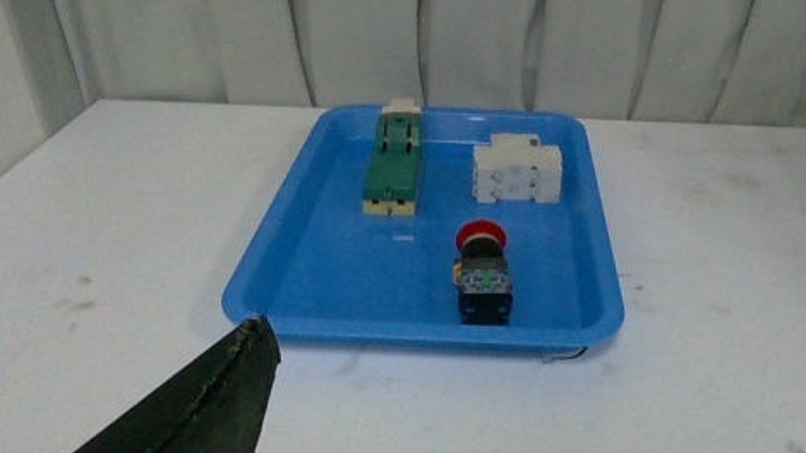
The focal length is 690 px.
1. What's the minimum gripper opening that fits around the white blocky component? No need to be exact.
approximately 8 cm
2. Q: distance between the green terminal block @ (395, 158) and the smooth white table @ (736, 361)? No need to be exact.
approximately 32 cm
3. I need to know which is nearer the camera, the white blocky component or the button.
the button
